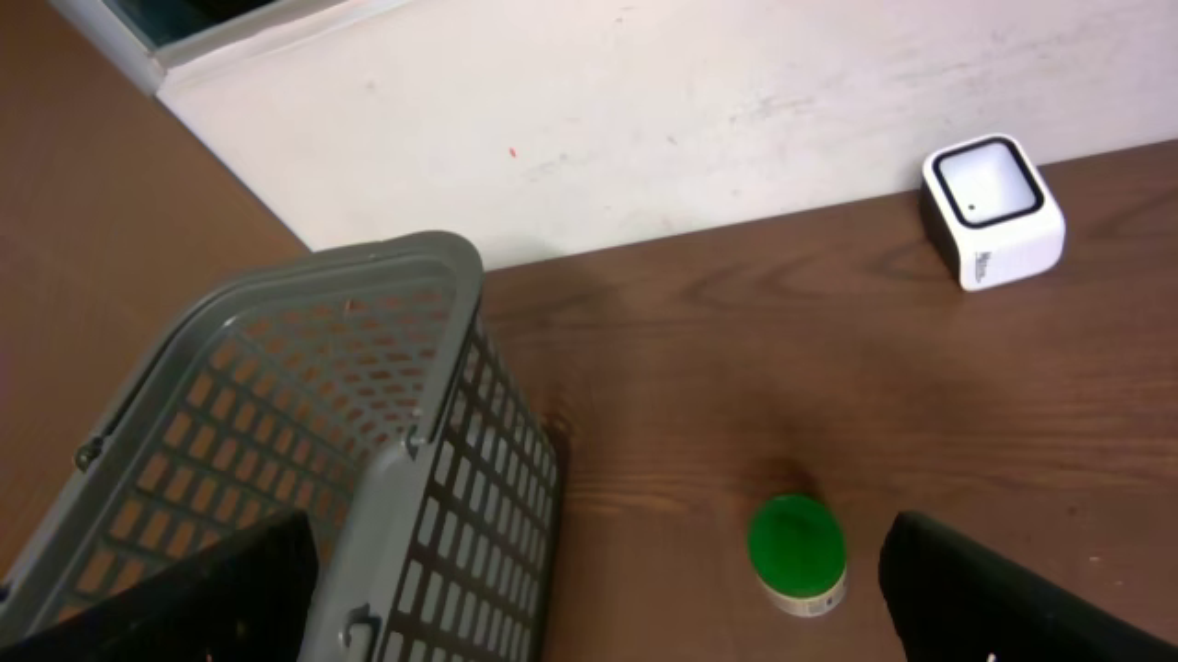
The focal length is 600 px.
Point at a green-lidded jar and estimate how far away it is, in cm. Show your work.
Location: (796, 534)
Endpoints: (786, 494), (810, 615)
Apparent span = sqrt((810 - 786)^2 + (615 - 494)^2) = 123 px
Actual span: about 8.8 cm
Depth = focal length * actual span / apparent span = 600 * 8.8 / 123 = 42.9 cm
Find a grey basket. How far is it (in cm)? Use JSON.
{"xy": [321, 398], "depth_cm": 57.8}
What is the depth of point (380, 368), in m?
0.552
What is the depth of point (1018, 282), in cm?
55.3
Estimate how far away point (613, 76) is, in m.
0.589
